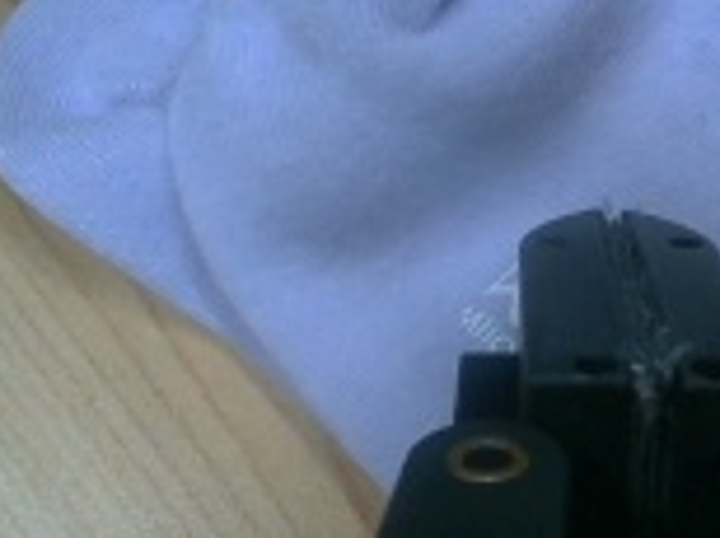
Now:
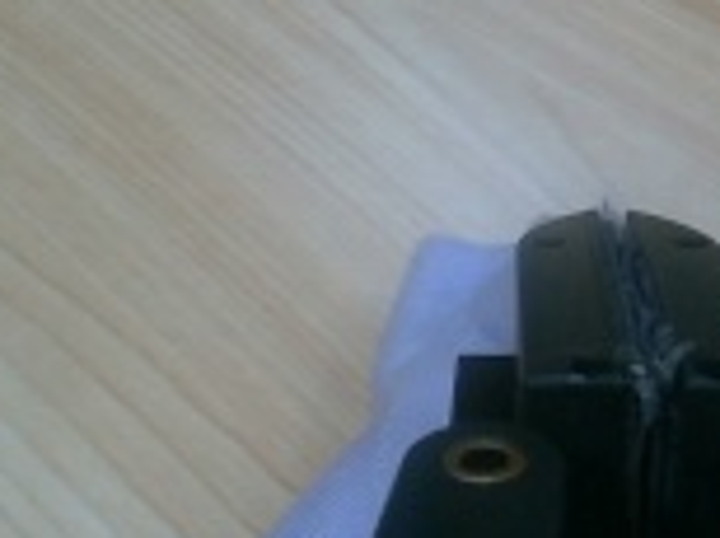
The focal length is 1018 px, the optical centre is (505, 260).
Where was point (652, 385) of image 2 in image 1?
on the gripper
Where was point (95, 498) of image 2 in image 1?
out of view
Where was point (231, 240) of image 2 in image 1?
out of view
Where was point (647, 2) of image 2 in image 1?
out of view
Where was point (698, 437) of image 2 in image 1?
on the gripper
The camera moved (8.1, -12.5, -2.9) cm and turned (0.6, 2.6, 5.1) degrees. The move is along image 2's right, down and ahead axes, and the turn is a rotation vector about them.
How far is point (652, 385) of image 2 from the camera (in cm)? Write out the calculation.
Match in image 1: it moves with the camera, so can't triangulate
Depth by eye ~ 8.3 cm
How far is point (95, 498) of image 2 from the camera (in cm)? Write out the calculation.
Match in image 1: out of view, so can't triangulate
Depth by eye ~ 18.9 cm
